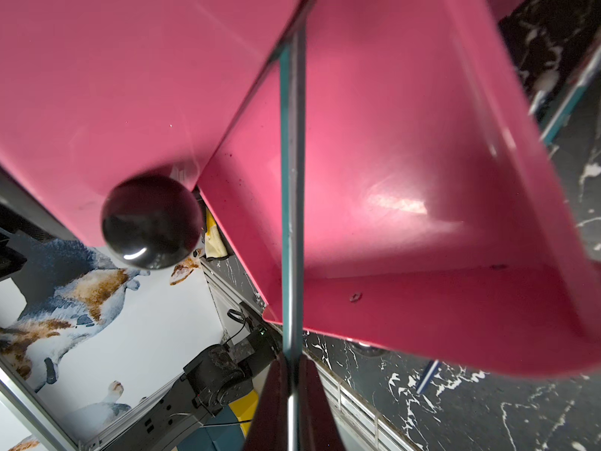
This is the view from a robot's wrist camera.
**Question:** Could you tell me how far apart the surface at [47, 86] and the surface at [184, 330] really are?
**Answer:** 0.774 m.

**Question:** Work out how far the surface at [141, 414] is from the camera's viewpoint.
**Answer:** 0.638 m.

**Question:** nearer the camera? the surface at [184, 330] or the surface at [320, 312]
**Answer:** The surface at [320, 312].

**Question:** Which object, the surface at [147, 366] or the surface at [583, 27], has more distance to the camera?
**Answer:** The surface at [147, 366].

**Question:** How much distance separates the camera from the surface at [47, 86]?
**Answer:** 0.042 m.

